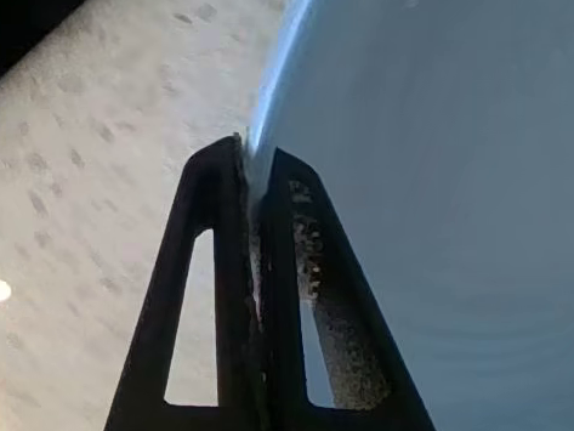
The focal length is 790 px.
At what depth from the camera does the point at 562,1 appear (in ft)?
0.526

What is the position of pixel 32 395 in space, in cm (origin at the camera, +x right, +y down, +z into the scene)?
(-6.5, 4.6, 19.5)

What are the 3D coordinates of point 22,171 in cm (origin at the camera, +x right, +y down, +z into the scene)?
(-5.5, -0.9, 15.8)

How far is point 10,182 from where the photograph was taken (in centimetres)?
15.8

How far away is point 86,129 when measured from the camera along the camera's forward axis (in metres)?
0.158

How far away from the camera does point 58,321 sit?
184 mm

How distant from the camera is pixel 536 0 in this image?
15.8 cm

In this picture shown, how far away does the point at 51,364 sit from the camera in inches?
7.53

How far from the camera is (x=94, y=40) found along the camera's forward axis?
14.8cm

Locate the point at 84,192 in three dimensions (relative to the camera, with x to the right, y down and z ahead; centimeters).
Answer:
(-4.4, -0.5, 16.6)

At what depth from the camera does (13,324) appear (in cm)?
18.0

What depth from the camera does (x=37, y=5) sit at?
0.138m
